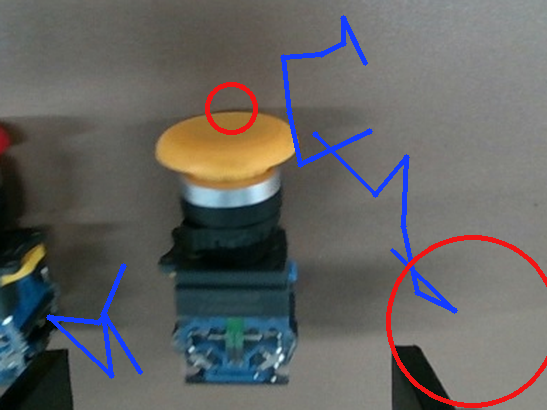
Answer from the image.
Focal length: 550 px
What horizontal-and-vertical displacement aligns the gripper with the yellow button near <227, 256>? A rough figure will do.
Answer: 0 mm to the left, 32 mm up
